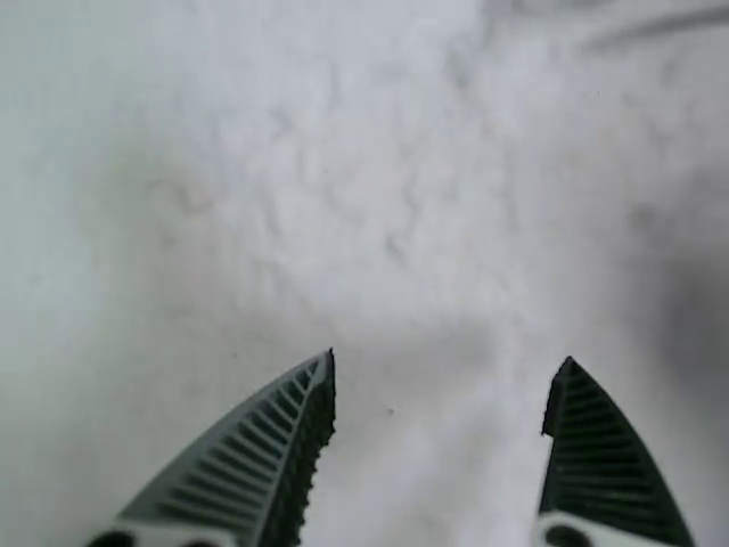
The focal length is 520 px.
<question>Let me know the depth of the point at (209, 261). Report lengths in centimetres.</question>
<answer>around 15.2 centimetres</answer>
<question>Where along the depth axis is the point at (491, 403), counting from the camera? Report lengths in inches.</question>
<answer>around 5.3 inches</answer>
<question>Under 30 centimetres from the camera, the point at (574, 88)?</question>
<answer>yes</answer>
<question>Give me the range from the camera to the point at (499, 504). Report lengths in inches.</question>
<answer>around 5.3 inches</answer>
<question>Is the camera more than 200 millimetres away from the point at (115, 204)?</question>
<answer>no</answer>
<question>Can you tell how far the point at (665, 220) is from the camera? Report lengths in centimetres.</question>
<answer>around 12.8 centimetres</answer>
